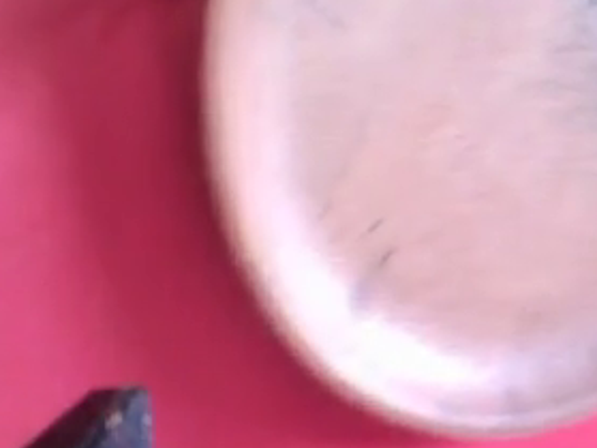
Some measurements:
> Can you estimate how far the spot at pixel <407, 157> is from the spot at pixel <574, 228>?
A: 7 inches
B: 2 inches
C: 3 inches
D: 4 inches
B
> Depth to the spot at pixel <407, 157>, please.
A: 3 inches
B: 5 inches
C: 8 inches
D: 12 inches
C
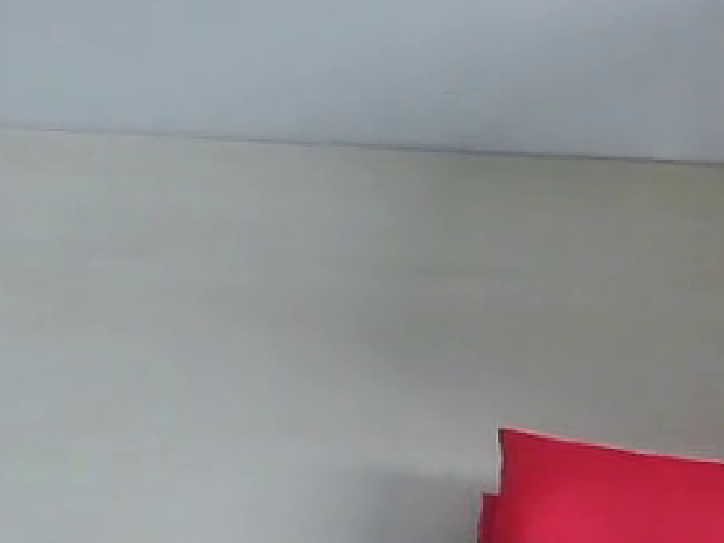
> Can you estimate how far the spot at pixel <549, 431> is from the spot at pixel <455, 80>?
A: 18 inches
B: 8 inches
B
> Depth to the spot at pixel <216, 279>, please.
A: 14 inches
B: 42 inches
C: 24 inches
C
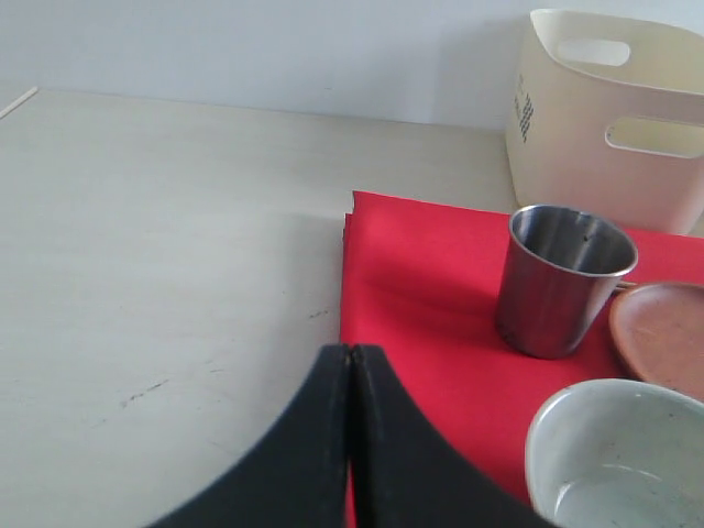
> Can you estimate how far the spot at pixel <475, 344> is from the spot at pixel <417, 68>?
A: 8 inches
B: 15 inches
B
> Depth to the spot at pixel <629, 463>, please.
A: 16 inches
B: 11 inches
B
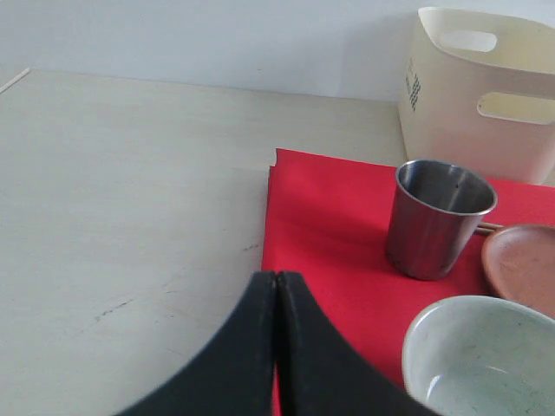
> Can you estimate how far the spot at pixel <259, 148> is from the spot at pixel <68, 175>?
A: 15 inches
B: 8 inches
B
> Depth to the spot at pixel <68, 175>, please.
A: 18 inches
B: 31 inches
C: 10 inches
A
